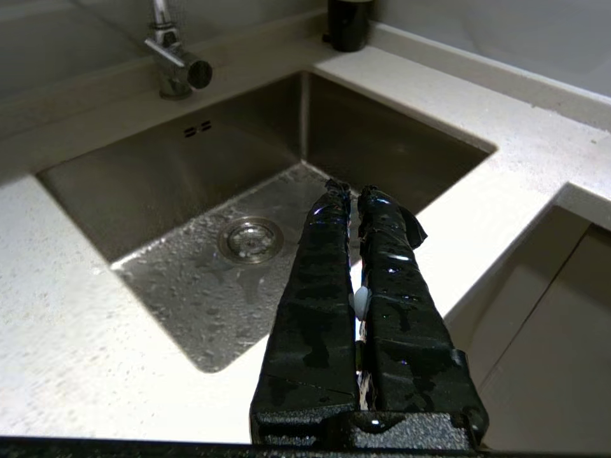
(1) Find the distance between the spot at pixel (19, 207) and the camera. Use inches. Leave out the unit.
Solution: 19.0
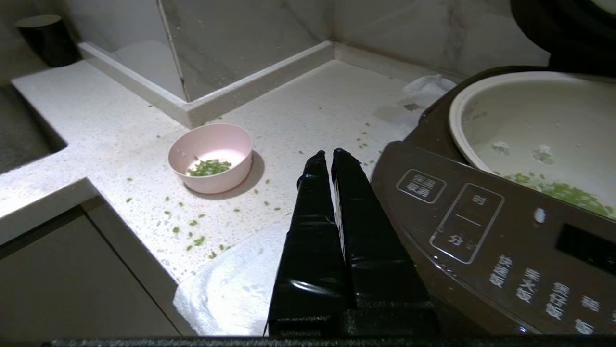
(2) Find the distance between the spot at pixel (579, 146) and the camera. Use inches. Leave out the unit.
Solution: 12.9
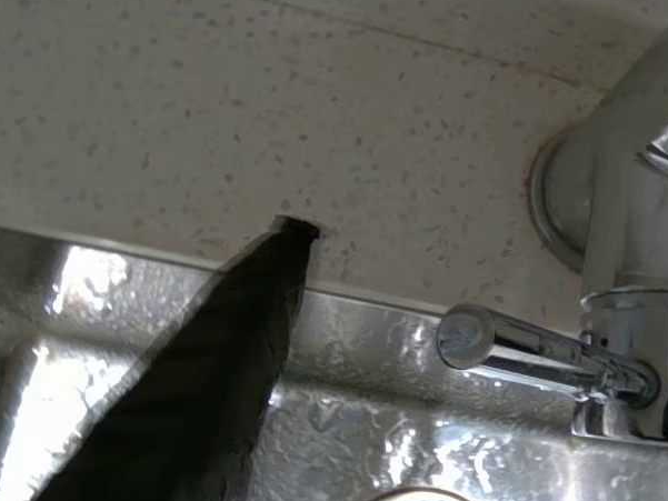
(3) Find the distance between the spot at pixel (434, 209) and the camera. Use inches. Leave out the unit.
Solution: 9.0
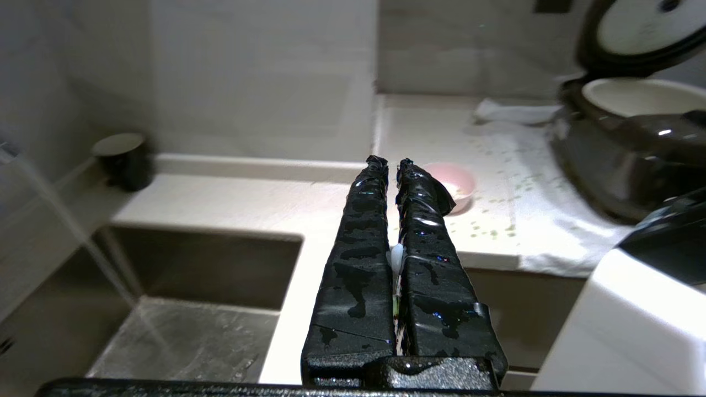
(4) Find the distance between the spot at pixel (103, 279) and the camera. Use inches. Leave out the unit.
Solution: 26.5
